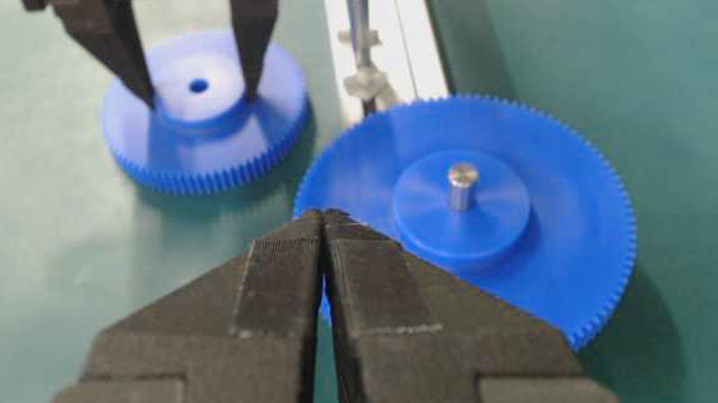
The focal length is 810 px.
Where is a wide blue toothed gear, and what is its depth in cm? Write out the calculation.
Position in the image: (542, 239)
Edge pixels: (349, 130), (633, 266)
Size in the image = sqrt((633 - 349)^2 + (266 - 130)^2) = 315 px
Actual size ≈ 14.8 cm
Distance = focal length * actual size / size in the image = 810 * 14.8 / 315 = 38.1 cm
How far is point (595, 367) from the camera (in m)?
0.37
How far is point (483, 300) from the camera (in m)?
0.10
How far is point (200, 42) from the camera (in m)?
0.51
